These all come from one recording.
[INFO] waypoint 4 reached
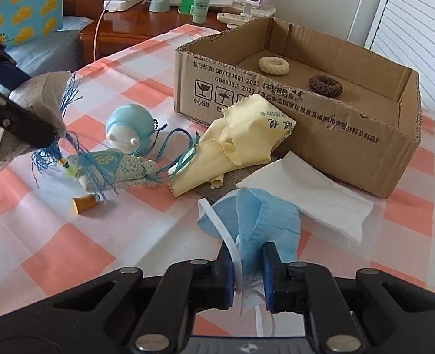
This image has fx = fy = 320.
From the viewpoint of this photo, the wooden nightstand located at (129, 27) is 724 millimeters away.
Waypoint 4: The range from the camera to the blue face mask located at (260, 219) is 127 millimeters.
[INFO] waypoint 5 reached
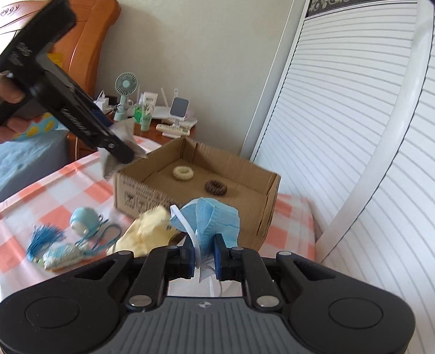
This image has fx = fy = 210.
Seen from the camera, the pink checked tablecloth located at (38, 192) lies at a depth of 314 millimeters.
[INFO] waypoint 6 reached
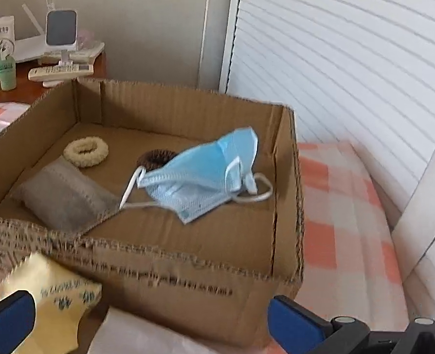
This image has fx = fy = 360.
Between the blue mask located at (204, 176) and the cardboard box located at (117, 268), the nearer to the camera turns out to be the cardboard box.
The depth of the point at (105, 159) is 365 millimeters.
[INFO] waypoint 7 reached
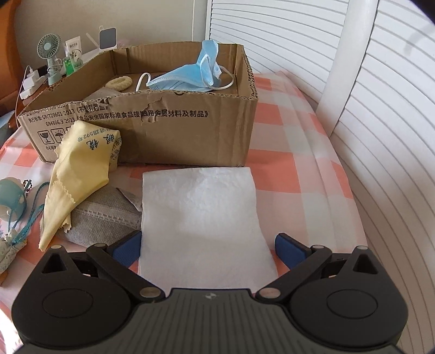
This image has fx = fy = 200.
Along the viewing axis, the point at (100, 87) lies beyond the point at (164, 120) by 146 millimeters.
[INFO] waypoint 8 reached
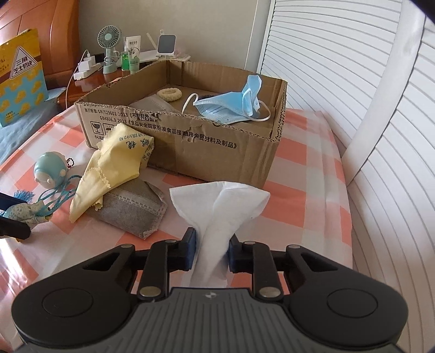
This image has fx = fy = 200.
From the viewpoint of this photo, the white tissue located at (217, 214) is 132 millimeters away.
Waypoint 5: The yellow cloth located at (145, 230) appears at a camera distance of 277 millimeters.
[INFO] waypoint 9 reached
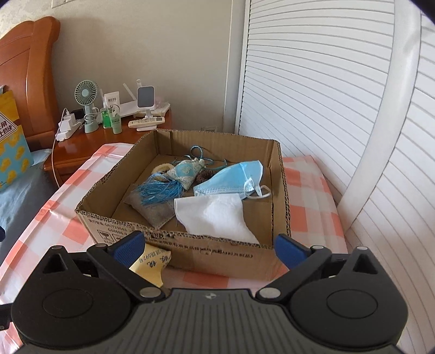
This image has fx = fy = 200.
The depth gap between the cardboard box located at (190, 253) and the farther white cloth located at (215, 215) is 67 millimeters.
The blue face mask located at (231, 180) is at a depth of 326 millimeters.
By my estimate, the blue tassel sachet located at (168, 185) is 310 millimeters from the camera.
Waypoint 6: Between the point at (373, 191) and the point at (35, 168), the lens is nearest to the point at (35, 168).
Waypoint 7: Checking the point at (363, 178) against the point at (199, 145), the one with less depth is the point at (199, 145).
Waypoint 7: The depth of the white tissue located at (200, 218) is 161 millimeters.
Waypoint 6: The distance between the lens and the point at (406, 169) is 404 millimeters.
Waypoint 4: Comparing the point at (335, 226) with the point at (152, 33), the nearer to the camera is the point at (335, 226).
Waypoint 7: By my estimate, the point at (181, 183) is 180 millimeters from the camera.
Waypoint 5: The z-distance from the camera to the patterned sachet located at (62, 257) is 215 millimeters.
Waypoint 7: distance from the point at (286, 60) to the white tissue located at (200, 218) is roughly 431 millimeters
